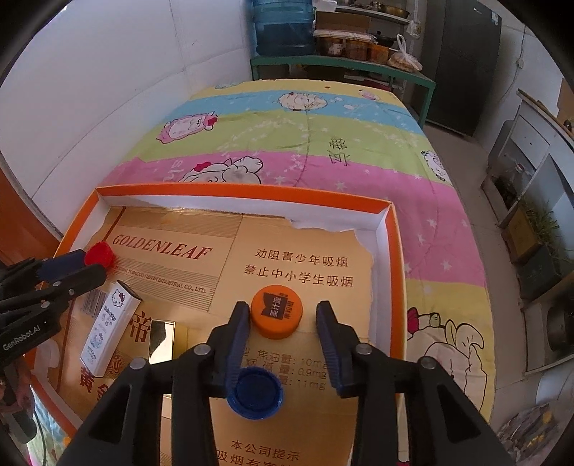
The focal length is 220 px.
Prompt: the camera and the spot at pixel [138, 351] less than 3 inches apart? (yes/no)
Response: no

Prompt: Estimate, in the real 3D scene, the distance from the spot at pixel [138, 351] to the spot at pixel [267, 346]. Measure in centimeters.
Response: 9.3 centimeters

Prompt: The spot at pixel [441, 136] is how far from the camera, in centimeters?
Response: 130.6 centimeters

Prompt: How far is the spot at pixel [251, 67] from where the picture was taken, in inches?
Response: 28.2 inches

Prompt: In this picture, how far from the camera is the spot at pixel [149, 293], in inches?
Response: 5.5 inches

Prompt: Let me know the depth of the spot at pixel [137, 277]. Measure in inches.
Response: 5.8 inches

